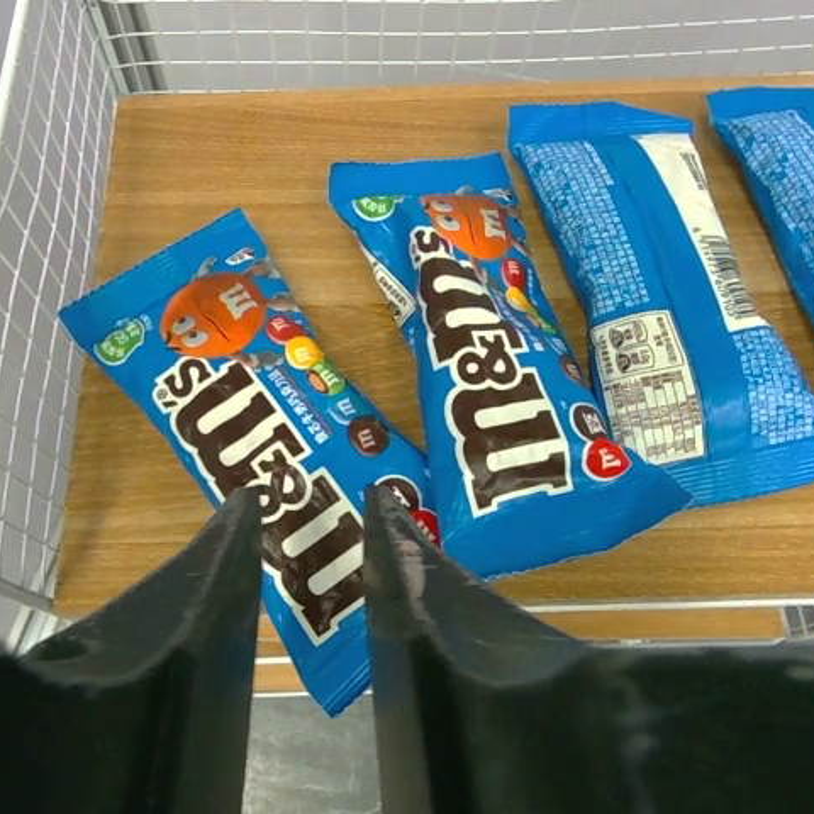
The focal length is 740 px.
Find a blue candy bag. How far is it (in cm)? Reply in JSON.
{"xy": [719, 416], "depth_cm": 19.8}
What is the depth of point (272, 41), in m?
0.267
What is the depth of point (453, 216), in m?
0.221
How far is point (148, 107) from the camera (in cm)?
27.2
